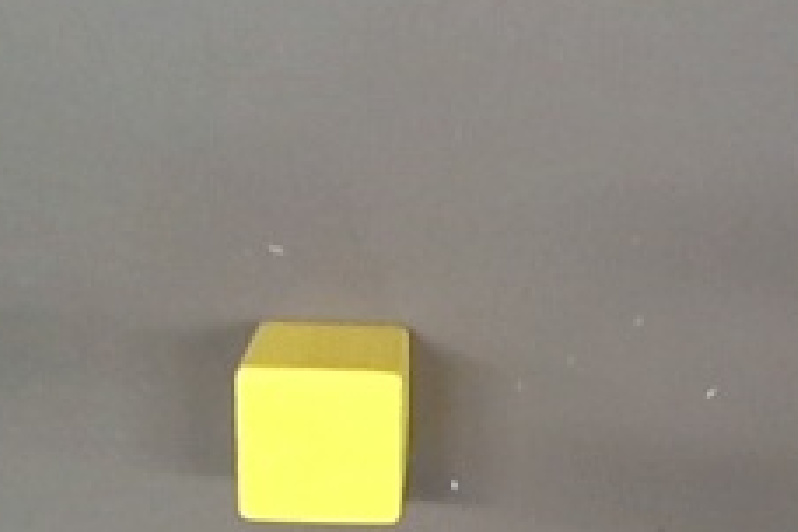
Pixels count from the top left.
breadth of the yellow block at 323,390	5.0 centimeters.
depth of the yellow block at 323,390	40.6 centimeters.
